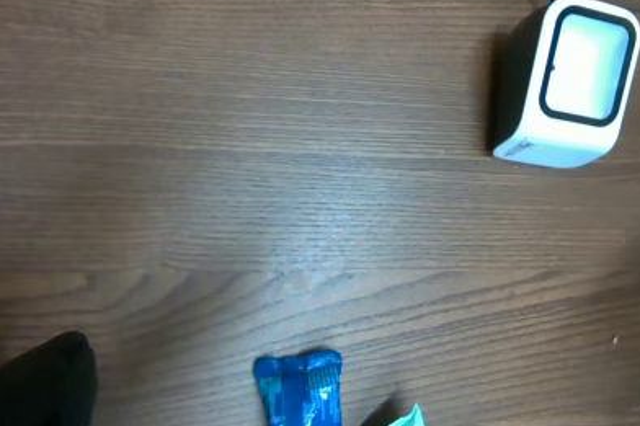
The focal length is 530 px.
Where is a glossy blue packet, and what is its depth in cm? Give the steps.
Location: (296, 379)
Edges: (266, 411), (338, 409)
Size in pixels = sqrt((338 - 266)**2 + (411 - 409)**2) = 72 px
Actual size ~ 5.0 cm
Depth = focal length * actual size / size in pixels = 530 * 5.0 / 72 = 36.8 cm
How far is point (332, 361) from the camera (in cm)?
38.1
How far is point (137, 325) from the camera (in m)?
0.365
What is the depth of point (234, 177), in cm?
39.8
